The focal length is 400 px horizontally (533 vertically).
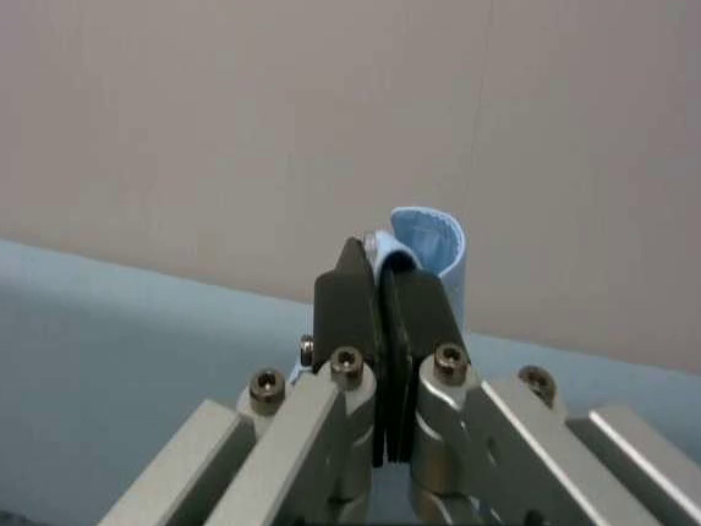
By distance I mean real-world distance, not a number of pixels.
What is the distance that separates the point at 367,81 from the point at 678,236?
1.661 feet

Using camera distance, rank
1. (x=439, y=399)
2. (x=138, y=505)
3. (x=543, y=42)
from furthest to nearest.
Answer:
1. (x=543, y=42)
2. (x=439, y=399)
3. (x=138, y=505)

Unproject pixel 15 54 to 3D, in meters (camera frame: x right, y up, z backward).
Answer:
(-0.628, 0.293, -0.706)

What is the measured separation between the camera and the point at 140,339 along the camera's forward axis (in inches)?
26.01

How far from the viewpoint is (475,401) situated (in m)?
0.09

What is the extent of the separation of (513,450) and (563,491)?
0.01m

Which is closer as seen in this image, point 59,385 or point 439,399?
point 439,399

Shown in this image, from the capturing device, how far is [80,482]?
733mm

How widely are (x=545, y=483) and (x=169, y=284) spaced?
0.74 metres

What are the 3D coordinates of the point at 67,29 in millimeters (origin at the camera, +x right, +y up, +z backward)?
(-509, 315, -683)

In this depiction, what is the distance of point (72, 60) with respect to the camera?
694 mm

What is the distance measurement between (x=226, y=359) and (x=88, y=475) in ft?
1.19

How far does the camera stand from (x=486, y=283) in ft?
2.23

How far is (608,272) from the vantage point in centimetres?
64.7

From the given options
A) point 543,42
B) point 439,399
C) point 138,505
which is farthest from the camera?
point 543,42

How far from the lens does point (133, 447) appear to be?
27.50 inches

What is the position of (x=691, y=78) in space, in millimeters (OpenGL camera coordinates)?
(477, 194, -578)

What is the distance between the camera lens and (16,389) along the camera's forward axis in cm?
71.7

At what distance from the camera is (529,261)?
66.2 centimetres

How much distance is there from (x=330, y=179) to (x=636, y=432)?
0.63 metres

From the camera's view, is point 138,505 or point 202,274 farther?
point 202,274

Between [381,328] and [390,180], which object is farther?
[390,180]

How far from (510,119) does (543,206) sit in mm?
116
